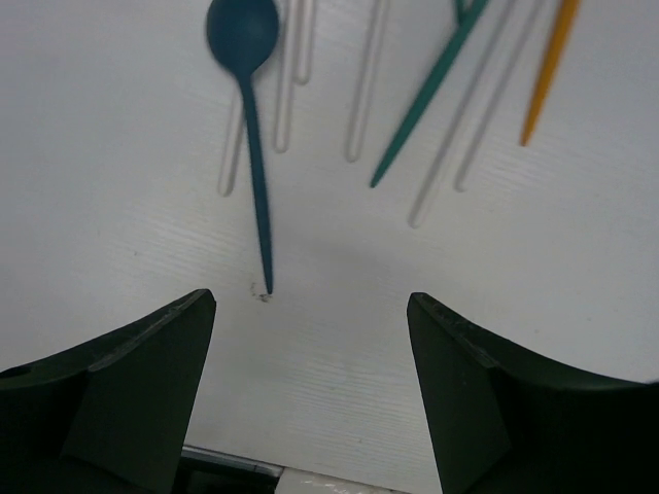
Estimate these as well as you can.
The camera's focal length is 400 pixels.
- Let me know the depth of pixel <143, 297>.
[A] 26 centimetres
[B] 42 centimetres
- A
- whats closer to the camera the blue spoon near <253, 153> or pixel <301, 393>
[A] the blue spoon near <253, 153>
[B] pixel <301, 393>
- A
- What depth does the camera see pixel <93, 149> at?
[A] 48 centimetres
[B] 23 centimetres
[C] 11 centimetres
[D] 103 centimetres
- B
